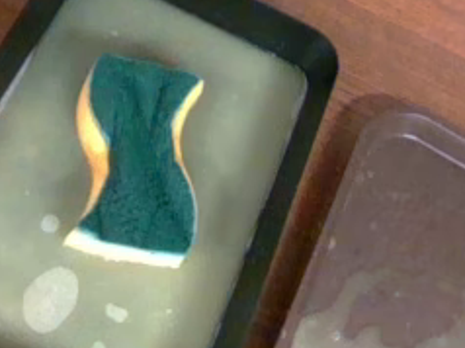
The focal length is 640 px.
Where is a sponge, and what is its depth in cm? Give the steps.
Position in the image: (139, 96)
Opposite edges: (128, 261), (145, 61)
Size in the image = √((145 − 128)² + (261 − 61)²) = 201 px
Real size ≈ 11.7 cm
Depth = focal length × real size / size in the image = 640 × 11.7 / 201 = 37.3 cm
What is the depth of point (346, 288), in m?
0.405
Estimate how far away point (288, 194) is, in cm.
38.5
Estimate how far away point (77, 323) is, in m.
0.349
